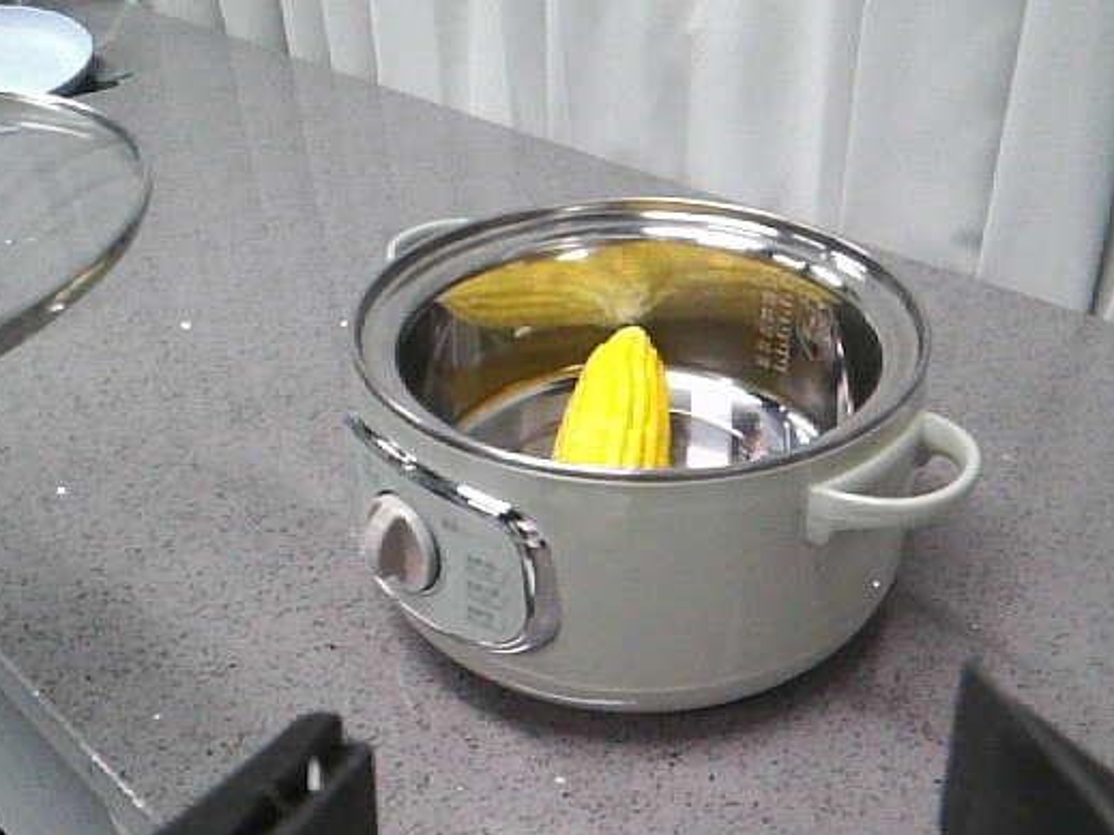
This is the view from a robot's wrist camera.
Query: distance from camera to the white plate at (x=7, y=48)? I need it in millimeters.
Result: approx. 1126 mm
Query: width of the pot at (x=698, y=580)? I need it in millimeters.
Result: approx. 234 mm
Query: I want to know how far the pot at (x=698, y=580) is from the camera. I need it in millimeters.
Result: approx. 372 mm
